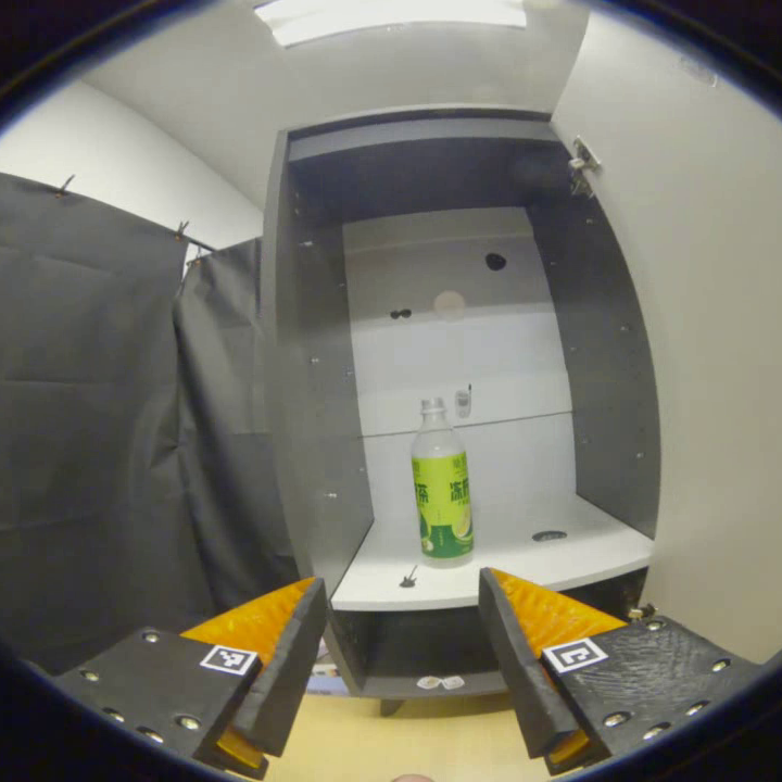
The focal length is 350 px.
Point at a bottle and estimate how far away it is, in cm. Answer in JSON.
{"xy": [440, 452], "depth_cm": 38.6}
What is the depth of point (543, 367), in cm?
59.3
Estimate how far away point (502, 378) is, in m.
0.60
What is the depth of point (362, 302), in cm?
63.5
